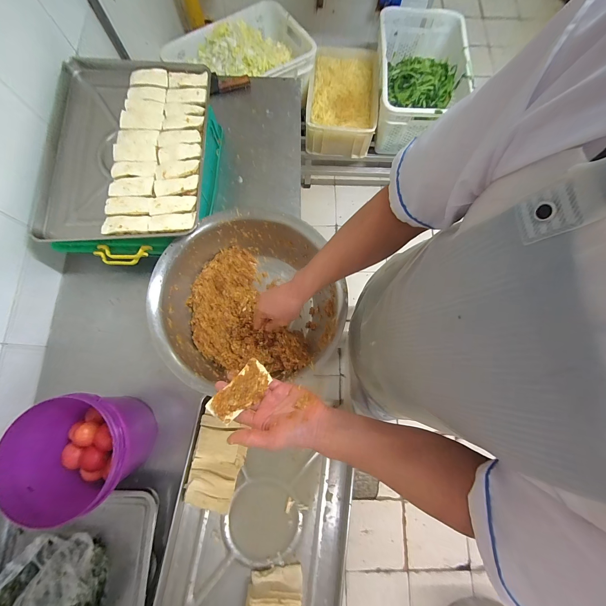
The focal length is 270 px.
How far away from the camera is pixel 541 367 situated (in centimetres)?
21.2

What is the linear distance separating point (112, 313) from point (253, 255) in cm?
43.7

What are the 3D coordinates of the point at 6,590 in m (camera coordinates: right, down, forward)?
(-0.590, 0.572, 0.532)

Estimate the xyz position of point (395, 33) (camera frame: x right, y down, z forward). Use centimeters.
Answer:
(52.2, -152.1, 150.9)

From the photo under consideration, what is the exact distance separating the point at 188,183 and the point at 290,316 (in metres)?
0.463

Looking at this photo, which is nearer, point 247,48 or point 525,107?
point 525,107

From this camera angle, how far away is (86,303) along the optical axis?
762 millimetres

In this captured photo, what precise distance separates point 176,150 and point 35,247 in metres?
0.455

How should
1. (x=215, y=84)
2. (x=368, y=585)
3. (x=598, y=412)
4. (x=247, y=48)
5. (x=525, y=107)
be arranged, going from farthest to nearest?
(x=247, y=48) > (x=368, y=585) > (x=215, y=84) > (x=525, y=107) > (x=598, y=412)

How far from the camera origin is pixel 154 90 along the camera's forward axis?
779mm

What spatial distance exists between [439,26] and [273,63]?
36.68 inches

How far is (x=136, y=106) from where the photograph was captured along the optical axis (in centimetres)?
76.0

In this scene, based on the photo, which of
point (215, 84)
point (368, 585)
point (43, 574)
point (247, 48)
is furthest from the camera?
point (247, 48)

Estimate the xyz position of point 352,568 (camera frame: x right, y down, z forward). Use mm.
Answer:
(227, 1213, 1220)

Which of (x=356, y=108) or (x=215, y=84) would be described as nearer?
(x=215, y=84)

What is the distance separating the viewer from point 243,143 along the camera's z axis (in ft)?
3.082

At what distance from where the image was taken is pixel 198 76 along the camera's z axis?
782 millimetres

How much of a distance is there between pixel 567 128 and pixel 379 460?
1.315 feet

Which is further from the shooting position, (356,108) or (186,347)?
(356,108)

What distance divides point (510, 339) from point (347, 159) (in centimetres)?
164.8

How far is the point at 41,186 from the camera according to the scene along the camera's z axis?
710 millimetres

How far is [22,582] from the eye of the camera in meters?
0.537

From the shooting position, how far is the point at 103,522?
2.065 ft
